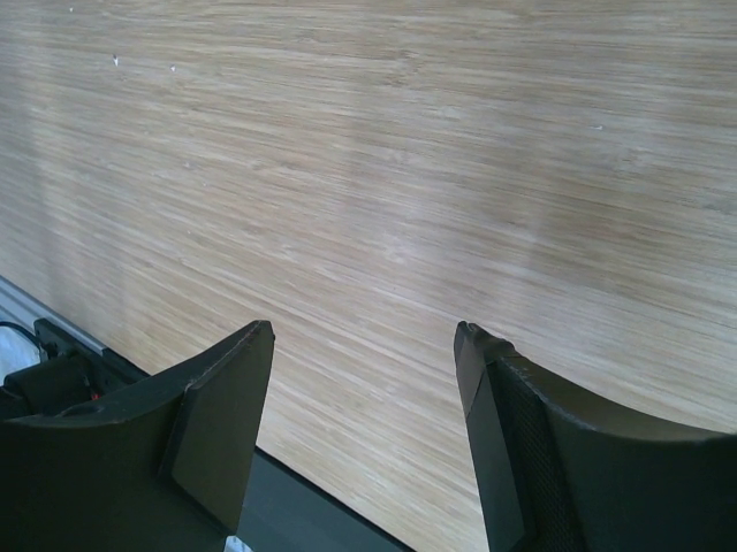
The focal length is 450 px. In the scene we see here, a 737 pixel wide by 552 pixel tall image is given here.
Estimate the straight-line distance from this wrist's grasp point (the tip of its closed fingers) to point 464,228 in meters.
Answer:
0.088

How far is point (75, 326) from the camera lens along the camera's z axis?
19.00 inches

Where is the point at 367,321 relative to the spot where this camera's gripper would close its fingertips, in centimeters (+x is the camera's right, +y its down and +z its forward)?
(0.1, 0.8, 10.9)

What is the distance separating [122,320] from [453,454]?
0.329 metres

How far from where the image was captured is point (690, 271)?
168 millimetres

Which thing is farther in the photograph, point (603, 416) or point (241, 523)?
point (241, 523)

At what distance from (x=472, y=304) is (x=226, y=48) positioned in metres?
0.205

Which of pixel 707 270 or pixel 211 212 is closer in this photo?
pixel 707 270

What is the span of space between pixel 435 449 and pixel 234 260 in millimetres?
178

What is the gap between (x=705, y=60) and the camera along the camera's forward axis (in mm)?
150

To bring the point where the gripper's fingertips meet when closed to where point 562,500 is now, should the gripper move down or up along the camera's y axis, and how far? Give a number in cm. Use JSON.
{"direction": "down", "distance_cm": 1.7}

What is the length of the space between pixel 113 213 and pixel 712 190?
404mm

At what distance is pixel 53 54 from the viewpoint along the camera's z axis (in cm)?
36.6

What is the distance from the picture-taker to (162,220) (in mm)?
343

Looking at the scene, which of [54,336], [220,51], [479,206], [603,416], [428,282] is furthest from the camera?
[54,336]

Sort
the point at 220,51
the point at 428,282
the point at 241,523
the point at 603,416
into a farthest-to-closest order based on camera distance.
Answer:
the point at 241,523, the point at 220,51, the point at 428,282, the point at 603,416

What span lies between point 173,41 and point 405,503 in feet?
1.077

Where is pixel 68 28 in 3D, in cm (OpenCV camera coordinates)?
(-23.3, -19.2, 34.5)

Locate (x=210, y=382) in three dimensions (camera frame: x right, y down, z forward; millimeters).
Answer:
(-32, 22, 91)

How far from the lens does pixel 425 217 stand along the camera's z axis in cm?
22.2

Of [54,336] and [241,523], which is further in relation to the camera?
[54,336]

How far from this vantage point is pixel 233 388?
107 mm

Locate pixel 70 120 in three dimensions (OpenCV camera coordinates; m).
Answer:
(-0.254, -0.132, 0.378)

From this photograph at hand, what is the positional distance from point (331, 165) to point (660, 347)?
0.177 metres

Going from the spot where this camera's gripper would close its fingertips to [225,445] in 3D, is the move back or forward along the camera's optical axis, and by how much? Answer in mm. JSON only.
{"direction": "back", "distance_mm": 48}

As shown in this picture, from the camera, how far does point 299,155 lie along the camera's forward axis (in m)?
0.254

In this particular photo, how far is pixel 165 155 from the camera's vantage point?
1.052 feet
